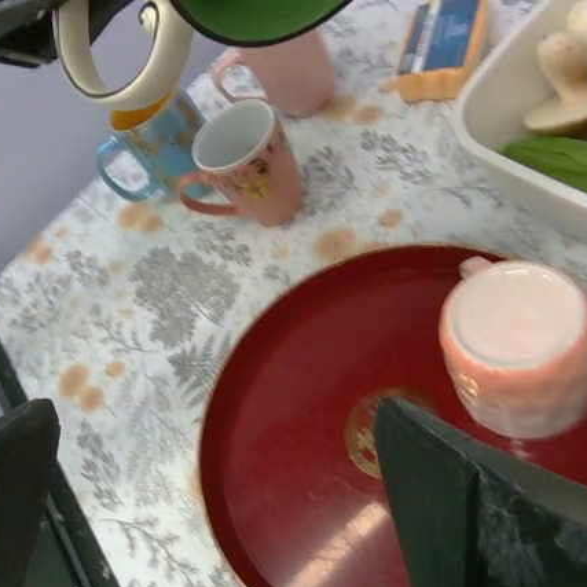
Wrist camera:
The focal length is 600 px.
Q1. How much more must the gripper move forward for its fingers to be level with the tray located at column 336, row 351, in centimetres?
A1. About 22.2 cm

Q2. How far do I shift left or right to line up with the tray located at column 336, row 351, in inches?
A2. Right 3.8 in

